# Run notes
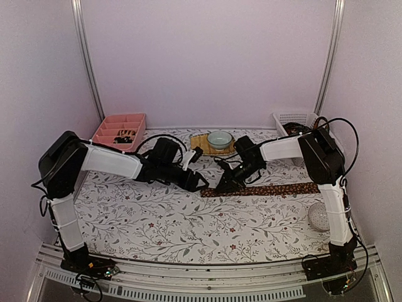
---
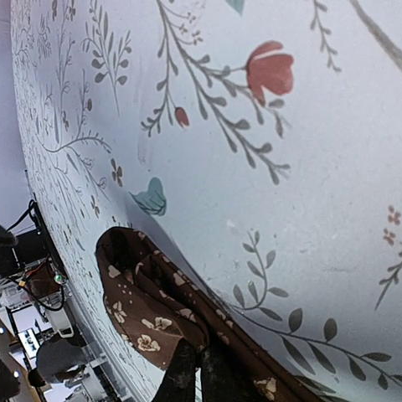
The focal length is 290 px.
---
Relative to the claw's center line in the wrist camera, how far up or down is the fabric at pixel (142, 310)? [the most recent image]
1.4 centimetres up
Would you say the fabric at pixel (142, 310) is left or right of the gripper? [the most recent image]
Left
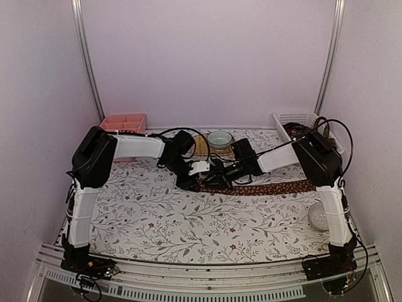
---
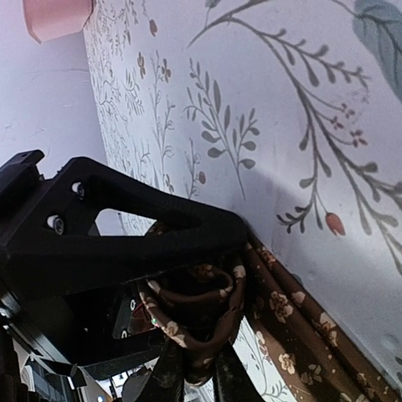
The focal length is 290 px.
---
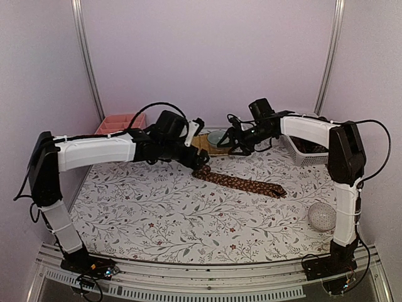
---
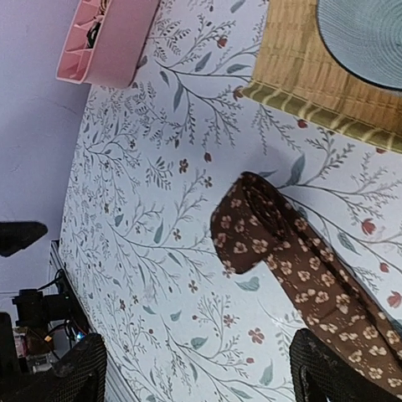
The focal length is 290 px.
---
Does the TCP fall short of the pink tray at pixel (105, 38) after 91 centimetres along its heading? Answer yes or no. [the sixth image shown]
No
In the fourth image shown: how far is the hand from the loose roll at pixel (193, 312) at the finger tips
1.3 centimetres
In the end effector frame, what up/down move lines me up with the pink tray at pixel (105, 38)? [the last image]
14.7 centimetres up
